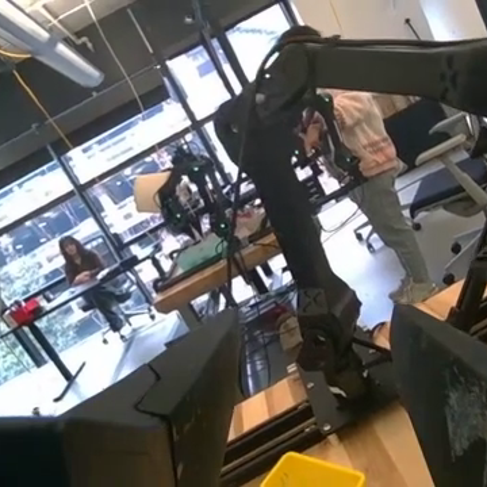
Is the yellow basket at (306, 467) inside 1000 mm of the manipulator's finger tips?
yes
